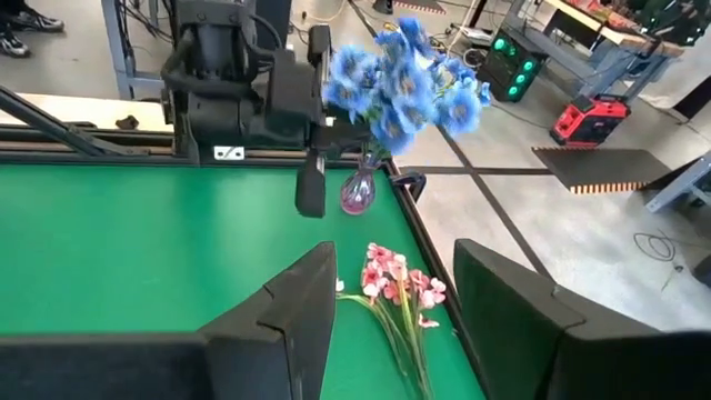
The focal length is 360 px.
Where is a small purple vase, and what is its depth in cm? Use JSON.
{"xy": [359, 185], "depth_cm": 59.3}
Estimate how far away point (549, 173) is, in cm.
252.5
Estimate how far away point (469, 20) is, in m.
3.952
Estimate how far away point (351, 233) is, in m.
0.606
